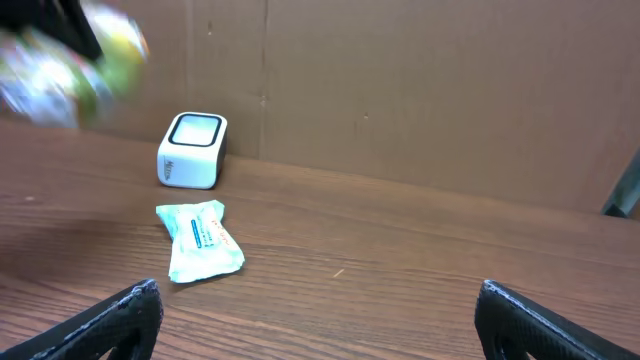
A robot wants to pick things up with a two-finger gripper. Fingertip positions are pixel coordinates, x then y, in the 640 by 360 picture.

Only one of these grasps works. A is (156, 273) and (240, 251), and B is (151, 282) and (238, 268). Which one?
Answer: A

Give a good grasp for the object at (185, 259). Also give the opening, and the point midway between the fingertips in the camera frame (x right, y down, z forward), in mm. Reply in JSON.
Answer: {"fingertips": [[156, 254], [236, 237]], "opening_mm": 89, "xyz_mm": [-137, 78, 376]}

